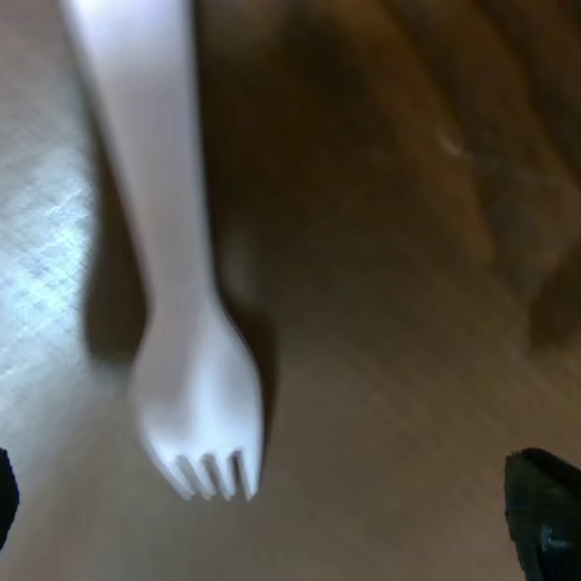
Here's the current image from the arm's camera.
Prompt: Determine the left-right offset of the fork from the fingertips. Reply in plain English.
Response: The TCP must translate sideways to align with the fork, by 0.4in left.

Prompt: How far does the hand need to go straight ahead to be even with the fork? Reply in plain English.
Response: Along where the gripper points, the separation between its tips and the fork is 0.9in.

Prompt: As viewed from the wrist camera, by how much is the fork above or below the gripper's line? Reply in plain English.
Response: In the gripper frame, the vertical correction needed to align with the fork is 0.3in up.

